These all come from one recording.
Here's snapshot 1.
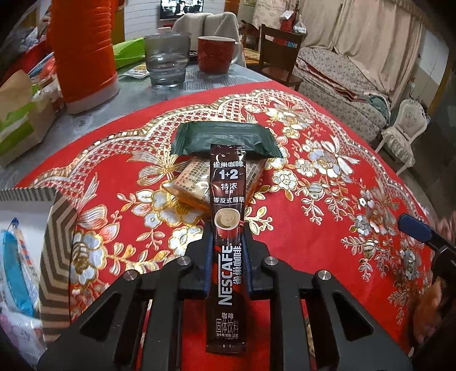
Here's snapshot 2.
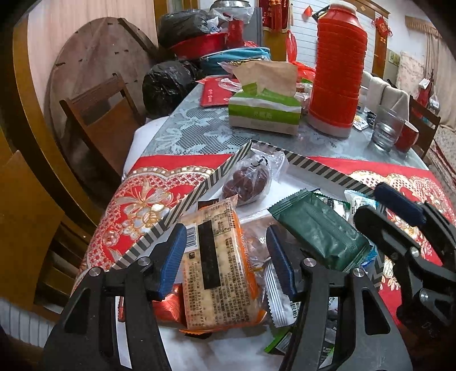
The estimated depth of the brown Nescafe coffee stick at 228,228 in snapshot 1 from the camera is 11 cm.
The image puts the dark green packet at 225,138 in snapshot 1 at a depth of 15 cm.
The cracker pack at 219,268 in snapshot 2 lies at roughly 12 cm from the camera.
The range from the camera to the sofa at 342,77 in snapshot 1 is 182 cm.
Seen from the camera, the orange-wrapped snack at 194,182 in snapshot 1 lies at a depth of 13 cm.
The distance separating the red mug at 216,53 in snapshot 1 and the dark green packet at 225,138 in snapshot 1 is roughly 28 cm.
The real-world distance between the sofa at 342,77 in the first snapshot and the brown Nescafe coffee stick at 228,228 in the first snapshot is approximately 297 cm.
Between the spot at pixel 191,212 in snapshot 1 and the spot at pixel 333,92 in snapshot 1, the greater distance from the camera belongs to the spot at pixel 333,92 in snapshot 1.
